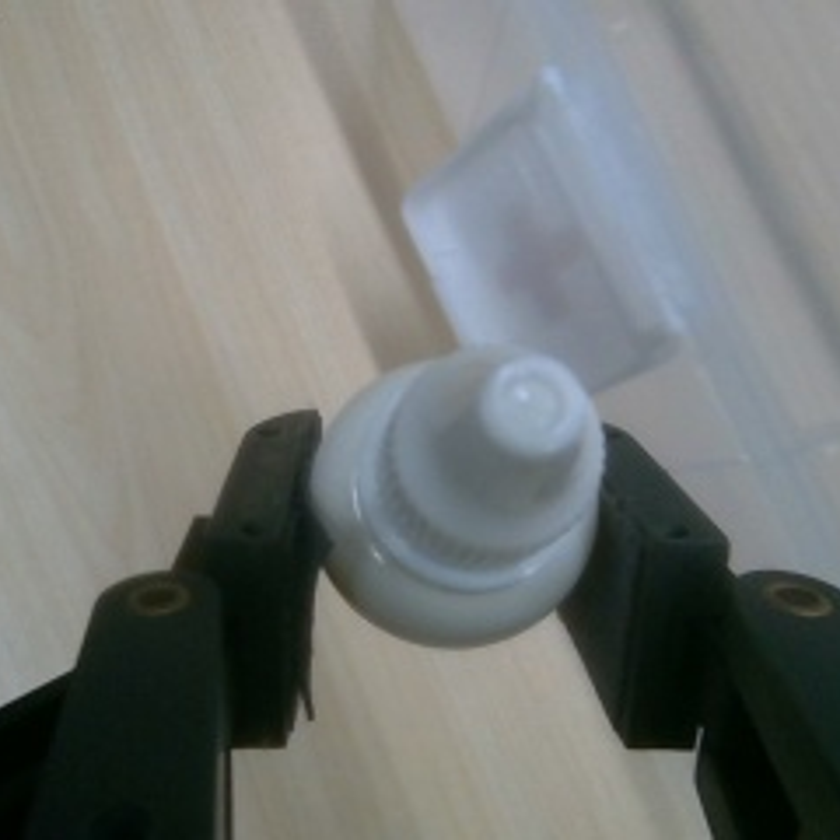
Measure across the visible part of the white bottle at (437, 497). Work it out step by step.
Real span ≈ 3.1 cm
Edges: (313, 497), (596, 497)
Span in pixels = 596 - 313 = 283 px
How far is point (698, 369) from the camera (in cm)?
25.2
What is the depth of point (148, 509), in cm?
24.0
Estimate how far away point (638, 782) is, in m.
0.236
